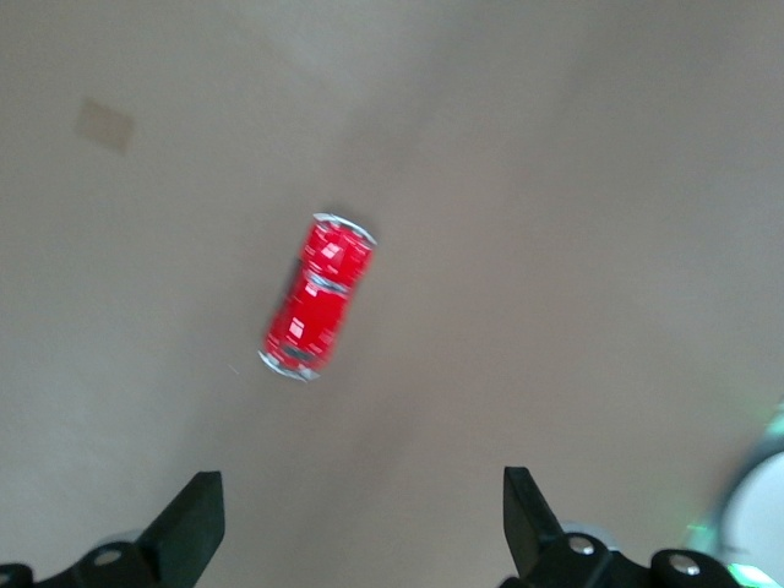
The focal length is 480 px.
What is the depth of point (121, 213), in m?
0.299
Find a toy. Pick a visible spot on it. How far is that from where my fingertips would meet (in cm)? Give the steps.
Where the fingertips would meet: pixel (366, 478), depth ≈ 16.4 cm
Toy: pixel (316, 298), depth ≈ 32.2 cm
Forward = object depth - fingertip depth = 32.2 - 16.4 = 15.8 cm
Right of the fingertips ≈ -4.3 cm
Down from the fingertips ≈ -6.3 cm
Distance = sqrt(forward^2 + right^2 + down^2) = sqrt(15.8^2 + (-4.3)^2 + (-6.3)^2) = 17.5 cm
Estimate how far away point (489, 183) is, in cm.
35.1
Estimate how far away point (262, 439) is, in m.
0.356
